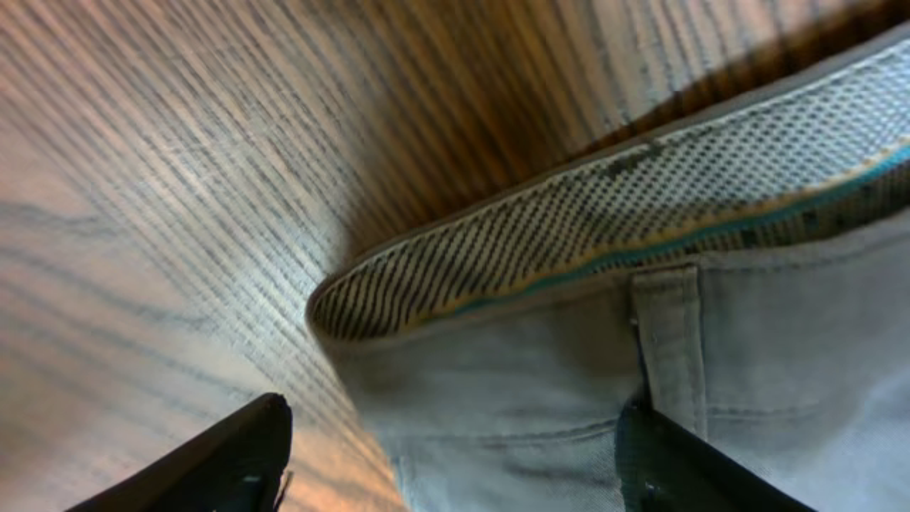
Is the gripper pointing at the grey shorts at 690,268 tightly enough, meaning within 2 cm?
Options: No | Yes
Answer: No
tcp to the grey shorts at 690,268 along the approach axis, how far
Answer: 11 mm
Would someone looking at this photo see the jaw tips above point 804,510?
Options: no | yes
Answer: yes
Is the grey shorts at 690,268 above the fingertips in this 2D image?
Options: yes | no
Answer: yes
